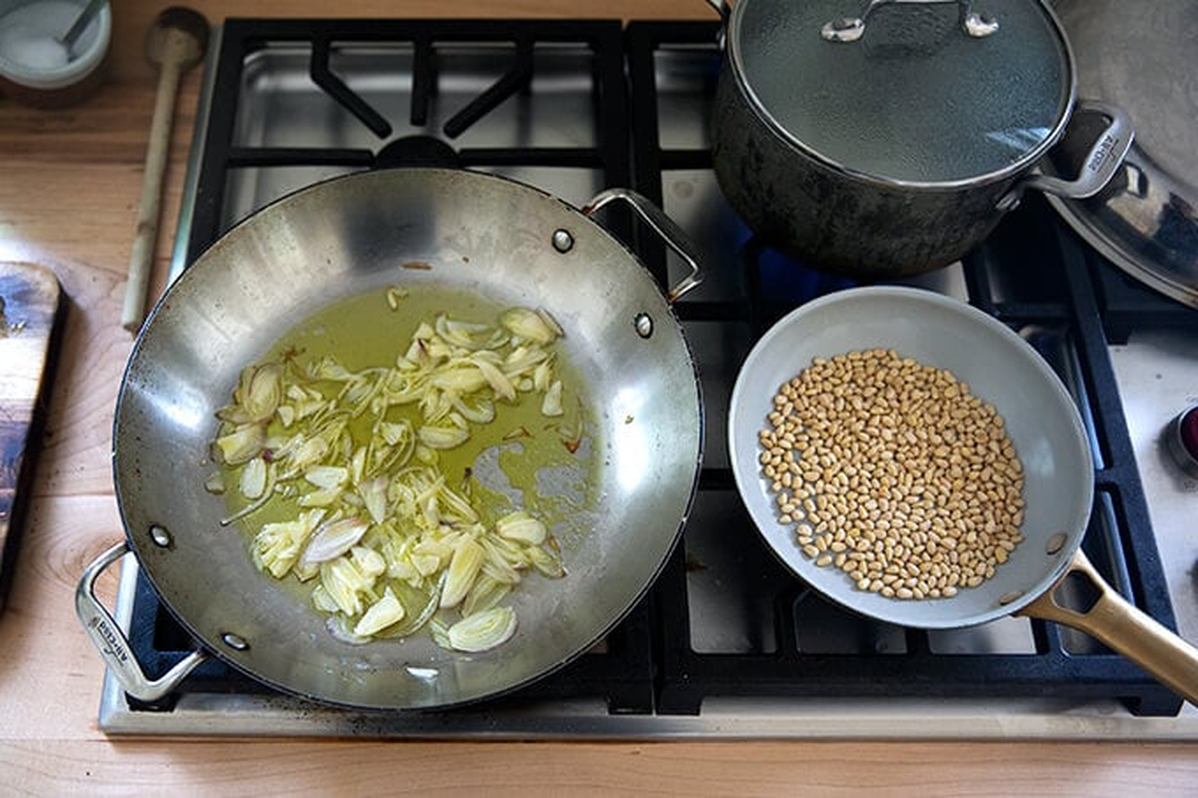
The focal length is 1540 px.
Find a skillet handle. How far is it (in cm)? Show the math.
Pixel: (120, 642)
Edge pixels: (83, 571), (161, 696)
Size in pixels = sqrt((161 - 83)^2 + (696 - 571)^2) = 147 px
Physical size: about 7.7 cm
Depth = focal length * physical size / size in pixels = 1540 * 7.7 / 147 = 80.7 cm
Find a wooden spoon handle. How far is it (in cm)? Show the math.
Pixel: (152, 198)
Edge pixels: (131, 332), (173, 60)
Size in pixels = sqrt((173 - 131)^2 + (332 - 60)^2) = 275 px
Physical size: about 17.7 cm
Depth = focal length * physical size / size in pixels = 1540 * 17.7 / 275 = 99.1 cm
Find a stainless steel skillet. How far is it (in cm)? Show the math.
Pixel: (369, 259)
Edge pixels: (83, 576), (696, 280)
Size in pixels = sqrt((696 - 83)^2 + (576 - 280)^2) = 681 px
Physical size: about 41.3 cm
Depth = focal length * physical size / size in pixels = 1540 * 41.3 / 681 = 93.4 cm
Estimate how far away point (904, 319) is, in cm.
95.7
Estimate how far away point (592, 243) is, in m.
0.96
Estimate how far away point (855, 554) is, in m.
0.89
